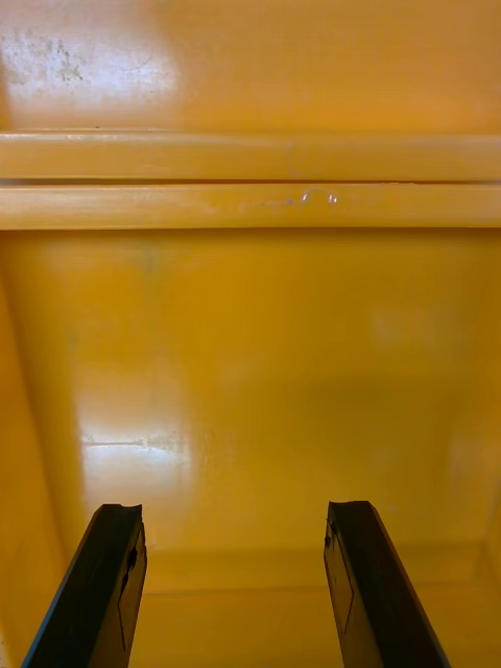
Question: nearer the camera? the spot at (73,205) or the yellow bin near (251,346)
Return JSON.
Answer: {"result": "spot at (73,205)"}

Question: The spot at (268,330) is less than 30 cm from camera, true? Return JSON.
Answer: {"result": true}

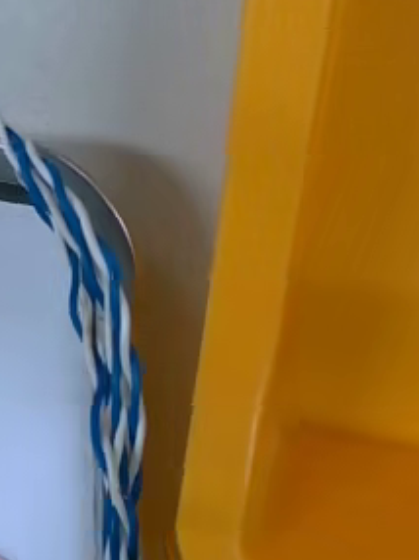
Question: nearer the camera? the spot at (384,284) or the spot at (194,445)
Return JSON.
Answer: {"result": "spot at (194,445)"}

Question: The spot at (237,453) is less than 50 cm from camera, true? Return JSON.
Answer: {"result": true}

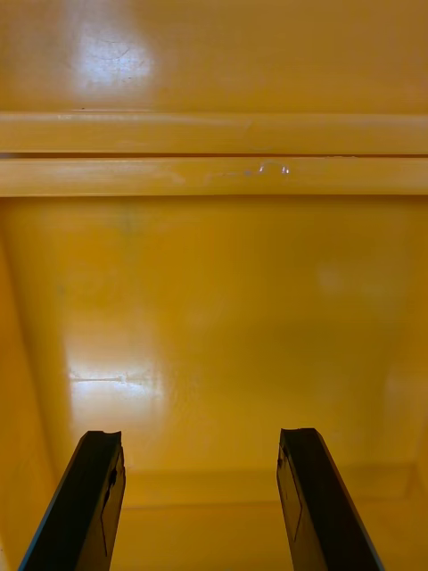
Question: nearer the camera? the yellow bin near (214,294) or the spot at (407,441)
Return JSON.
Answer: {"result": "yellow bin near (214,294)"}

Question: The spot at (291,380) is less than 10 cm from camera, true? Return JSON.
Answer: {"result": false}

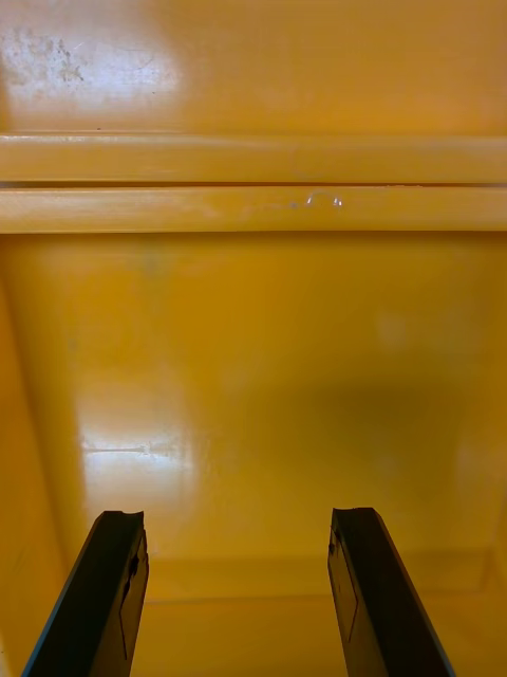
Question: nearer the camera? the spot at (137,262) or the spot at (61,218)
Return JSON.
Answer: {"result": "spot at (61,218)"}

Question: The yellow bin near (255,348) is less than 50 cm from camera, true? Return JSON.
Answer: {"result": true}

